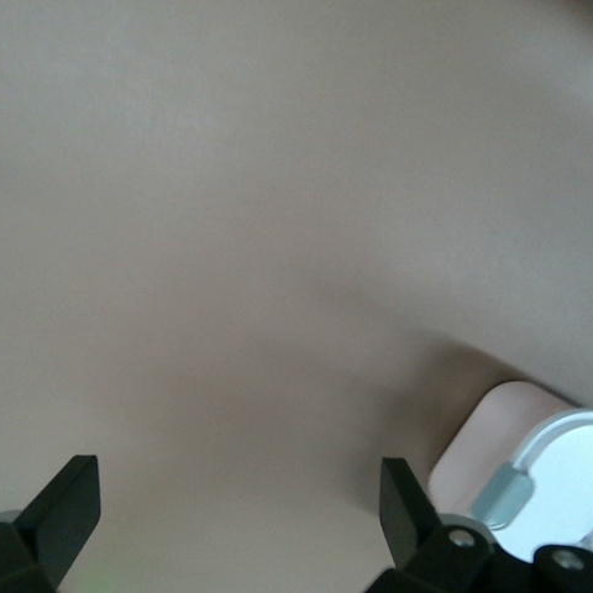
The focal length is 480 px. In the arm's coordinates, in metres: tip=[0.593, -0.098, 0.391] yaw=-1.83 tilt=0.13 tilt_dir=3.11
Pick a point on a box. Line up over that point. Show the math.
Box: at (562, 476)
Going straight down, the gripper lands at: (250, 283)
Offset right in the picture ≈ 0.291 m
Offset up in the picture ≈ -0.165 m
Picture right, in the arm's axes = (cos(yaw), sin(yaw)) = (cos(-1.83), sin(-1.83)) = (-0.256, -0.967)
Picture up, in the arm's axes = (-sin(yaw), cos(yaw)) = (0.967, -0.256)
Move = offset right × picture right + offset up × picture up = 0.291 × (-0.256, -0.967) + (-0.165) × (0.967, -0.256) = (-0.234, -0.239) m
New position = tip + move = (0.593, -0.098) + (-0.234, -0.239) = (0.359, -0.337) m
Length of the move = √((-0.234)² + (-0.239)²) = 0.334 m
Lined up before moving (within 0.02 m)? 0.334 ≥ 0.02, so no
